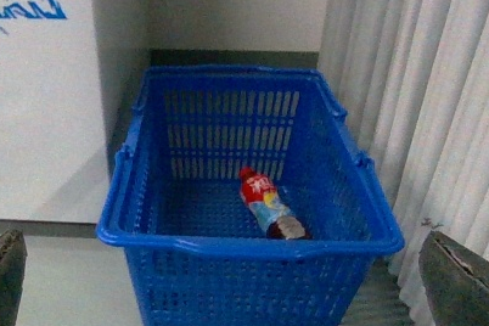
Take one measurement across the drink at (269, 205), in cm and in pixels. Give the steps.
True size: about 5.3 cm
Opposite edges: (254, 215), (280, 198)
Size in the image = sqrt((280 - 254)^2 + (215 - 198)^2) = 31 px
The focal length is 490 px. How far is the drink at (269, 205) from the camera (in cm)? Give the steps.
Depth = focal length * true size / size in the image = 490 * 5.3 / 31 = 83.8 cm
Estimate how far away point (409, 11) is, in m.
0.660
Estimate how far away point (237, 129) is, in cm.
91.4
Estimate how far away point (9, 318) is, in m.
0.092
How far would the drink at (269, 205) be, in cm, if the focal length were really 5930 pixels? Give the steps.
Depth = focal length * true size / size in the image = 5930 * 5.3 / 31 = 1013.8 cm
